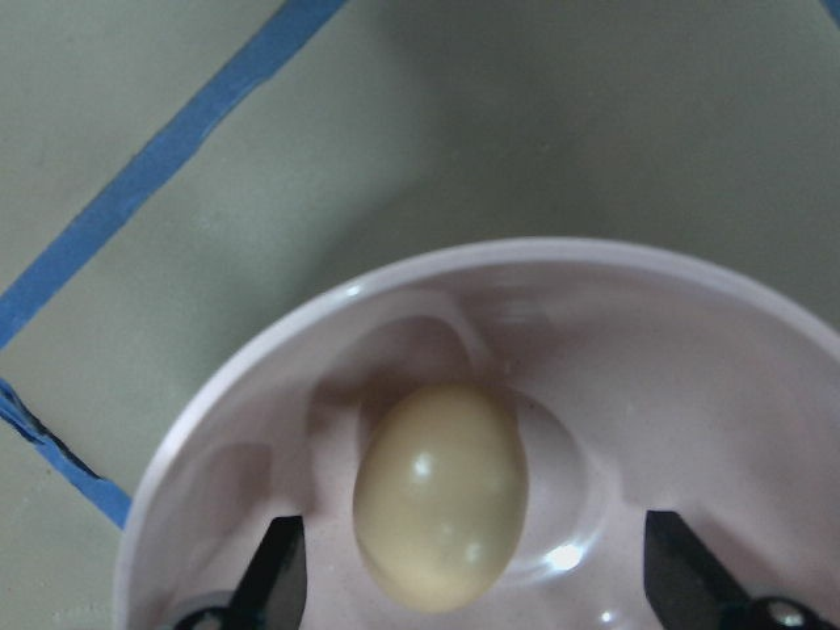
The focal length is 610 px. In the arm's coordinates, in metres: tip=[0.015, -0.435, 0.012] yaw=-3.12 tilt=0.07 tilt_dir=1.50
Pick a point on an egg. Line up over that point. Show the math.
Egg: at (441, 482)
Spot straight below the gripper: (470, 535)
Error right in the image ≈ -0.007 m
Error up in the image ≈ 0.024 m
Image right, in the arm's axes = (cos(yaw), sin(yaw)) = (cos(-3.12), sin(-3.12)) = (-1.000, -0.022)
Image up, in the arm's axes = (-sin(yaw), cos(yaw)) = (0.022, -1.000)
Move = error right × image right + error up × image up = -0.007 × (-1.000, -0.022) + 0.024 × (0.022, -1.000) = (0.008, -0.024) m
Target = tip + move = (0.015, -0.435) + (0.008, -0.024) = (0.023, -0.459) m
Length of the move = √(0.008² + (-0.024)²) = 0.025 m
Lined up already (within 0.02 m)? 0.025 ≥ 0.02, so no
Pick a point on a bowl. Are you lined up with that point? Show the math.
Bowl: at (666, 383)
Spot straight below the gripper: (470, 535)
Error right in the image ≈ 0.051 m
Error up in the image ≈ 0.040 m
Image right, in the arm's axes = (cos(yaw), sin(yaw)) = (cos(-3.12), sin(-3.12)) = (-1.000, -0.022)
Image up, in the arm's axes = (-sin(yaw), cos(yaw)) = (0.022, -1.000)
Move = error right × image right + error up × image up = 0.051 × (-1.000, -0.022) + 0.040 × (0.022, -1.000) = (-0.050, -0.041) m
Target = tip + move = (0.015, -0.435) + (-0.050, -0.041) = (-0.035, -0.476) m
Length of the move = √((-0.050)² + (-0.041)²) = 0.065 m
Lined up (within 0.02 m)? 0.065 ≥ 0.02, so no
